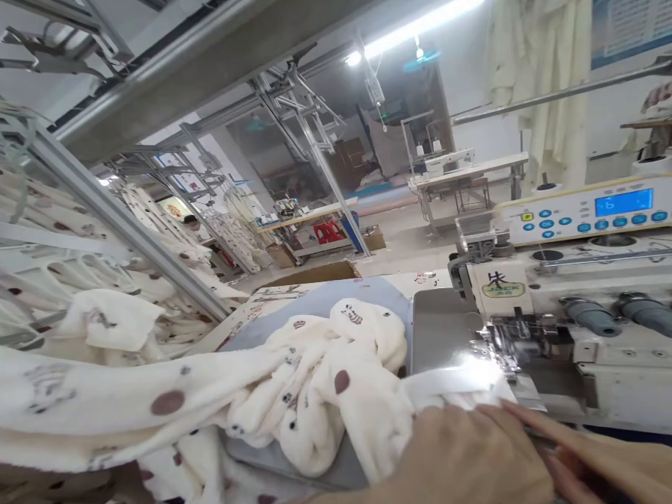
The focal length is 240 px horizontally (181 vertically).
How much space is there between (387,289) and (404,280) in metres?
0.062

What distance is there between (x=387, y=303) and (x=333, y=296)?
19.3 cm

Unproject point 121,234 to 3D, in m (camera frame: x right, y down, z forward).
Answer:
(-0.554, -0.059, 0.627)

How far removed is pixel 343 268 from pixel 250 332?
71.1cm

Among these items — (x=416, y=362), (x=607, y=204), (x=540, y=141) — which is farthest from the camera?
(x=540, y=141)

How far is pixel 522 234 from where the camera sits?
9.86 inches

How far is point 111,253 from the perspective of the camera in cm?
41.3

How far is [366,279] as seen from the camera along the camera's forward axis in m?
0.718

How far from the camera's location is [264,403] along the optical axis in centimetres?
29.7

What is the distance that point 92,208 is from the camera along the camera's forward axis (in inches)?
23.35

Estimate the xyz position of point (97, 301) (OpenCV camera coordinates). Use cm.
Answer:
(-34.3, 9.4, 34.8)

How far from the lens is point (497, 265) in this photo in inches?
8.18

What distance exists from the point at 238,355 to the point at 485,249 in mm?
381

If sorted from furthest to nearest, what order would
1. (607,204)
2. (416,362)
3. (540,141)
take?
(540,141)
(416,362)
(607,204)

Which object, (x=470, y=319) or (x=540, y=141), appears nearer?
(x=470, y=319)

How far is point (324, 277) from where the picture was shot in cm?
120.1

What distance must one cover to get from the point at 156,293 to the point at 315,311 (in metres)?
0.476

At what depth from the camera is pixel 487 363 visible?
24.5 centimetres

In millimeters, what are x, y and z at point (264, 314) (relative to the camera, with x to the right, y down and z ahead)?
(-213, 247, 706)

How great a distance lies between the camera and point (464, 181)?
7.372 feet

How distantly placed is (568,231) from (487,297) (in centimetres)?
13.1

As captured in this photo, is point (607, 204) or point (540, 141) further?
point (540, 141)
